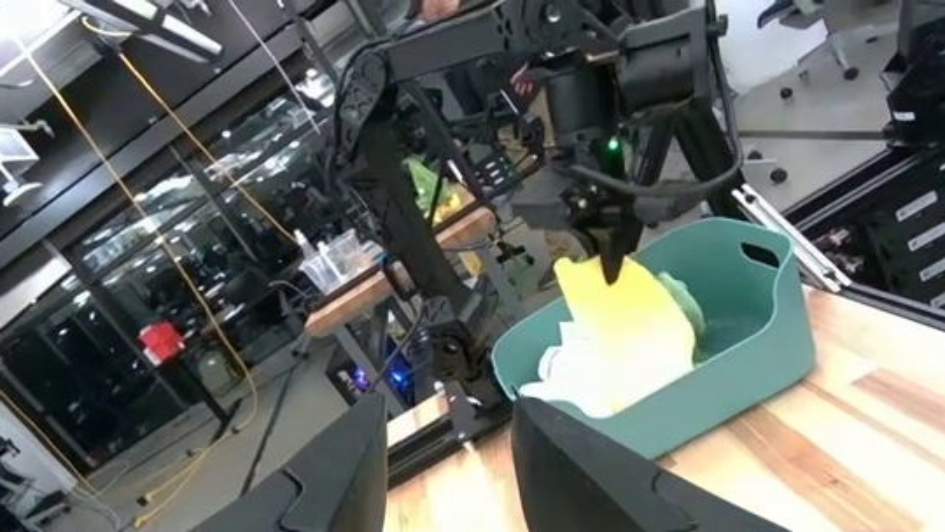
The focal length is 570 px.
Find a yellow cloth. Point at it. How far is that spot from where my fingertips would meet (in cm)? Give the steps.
Where the fingertips would meet: at (456, 419), depth ≈ 11.0 cm
Yellow cloth: at (629, 315), depth ≈ 55.8 cm
Ahead = object depth − fingertip depth = 55.8 − 11.0 = 44.8 cm
Right of the fingertips ≈ 21.2 cm
Down from the fingertips ≈ -2.4 cm
Straight-line distance = √(ahead² + right² + down²) = √(44.8² + 21.2² + (-2.4)²) = 49.6 cm
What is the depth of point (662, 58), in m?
0.436
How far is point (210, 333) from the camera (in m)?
4.675
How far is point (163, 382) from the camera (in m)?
4.817
